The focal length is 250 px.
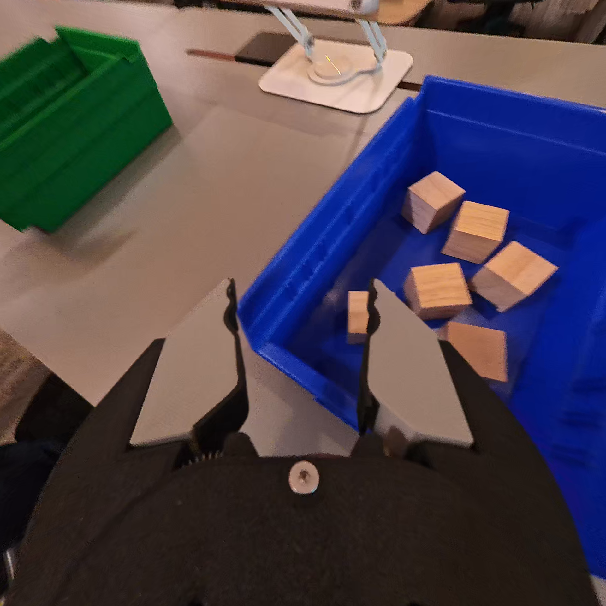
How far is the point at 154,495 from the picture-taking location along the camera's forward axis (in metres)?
0.05

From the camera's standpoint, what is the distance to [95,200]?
1.254ft

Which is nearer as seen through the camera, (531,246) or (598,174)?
(598,174)

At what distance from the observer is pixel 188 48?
1.776ft

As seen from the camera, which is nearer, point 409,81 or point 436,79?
point 436,79

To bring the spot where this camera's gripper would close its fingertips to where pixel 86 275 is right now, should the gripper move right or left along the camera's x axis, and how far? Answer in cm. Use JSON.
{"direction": "left", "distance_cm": 27.8}

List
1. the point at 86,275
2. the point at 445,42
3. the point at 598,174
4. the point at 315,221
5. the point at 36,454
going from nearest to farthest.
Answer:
the point at 315,221, the point at 598,174, the point at 86,275, the point at 36,454, the point at 445,42

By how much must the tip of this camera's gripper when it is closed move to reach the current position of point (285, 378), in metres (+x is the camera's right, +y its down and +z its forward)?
(-0.016, 0.087, 0.090)

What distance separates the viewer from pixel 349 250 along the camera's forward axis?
0.881 feet

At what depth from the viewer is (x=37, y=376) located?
113.0 cm

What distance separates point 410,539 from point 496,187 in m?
0.34

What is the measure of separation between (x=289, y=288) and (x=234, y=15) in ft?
2.47

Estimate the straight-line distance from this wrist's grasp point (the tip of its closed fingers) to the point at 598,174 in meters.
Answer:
0.28

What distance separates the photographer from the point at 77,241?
353 mm

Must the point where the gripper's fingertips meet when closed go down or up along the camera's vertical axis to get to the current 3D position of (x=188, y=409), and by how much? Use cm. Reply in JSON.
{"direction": "down", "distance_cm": 4.2}

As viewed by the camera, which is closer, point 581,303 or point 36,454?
point 581,303

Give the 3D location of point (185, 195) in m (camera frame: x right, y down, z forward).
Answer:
(-0.167, -0.153, 0.362)

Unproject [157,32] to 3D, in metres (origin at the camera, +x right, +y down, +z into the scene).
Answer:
(-0.339, -0.628, 0.591)

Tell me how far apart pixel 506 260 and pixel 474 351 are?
8.8 cm

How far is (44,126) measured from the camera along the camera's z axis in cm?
30.2

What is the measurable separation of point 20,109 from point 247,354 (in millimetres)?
562

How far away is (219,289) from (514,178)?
30.8cm

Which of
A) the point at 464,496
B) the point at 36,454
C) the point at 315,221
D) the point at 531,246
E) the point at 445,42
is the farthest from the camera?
the point at 445,42

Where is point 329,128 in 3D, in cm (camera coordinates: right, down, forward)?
(4.0, -26.1, 38.1)

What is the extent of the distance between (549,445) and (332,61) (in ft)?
1.90

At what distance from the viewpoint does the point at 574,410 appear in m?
0.16

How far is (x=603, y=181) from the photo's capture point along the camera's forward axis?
0.717 ft
